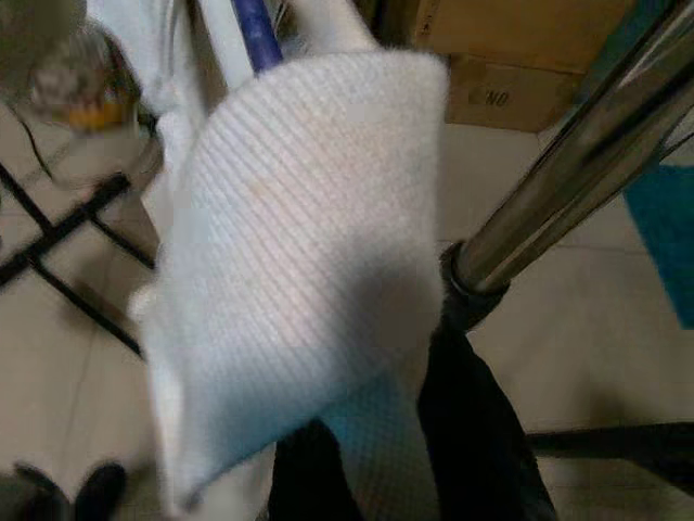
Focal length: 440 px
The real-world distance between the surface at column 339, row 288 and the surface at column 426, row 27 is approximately 105.8 centimetres.
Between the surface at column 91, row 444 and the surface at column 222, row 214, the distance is 93.1 centimetres.
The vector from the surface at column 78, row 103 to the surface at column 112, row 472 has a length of 75.6 centimetres.
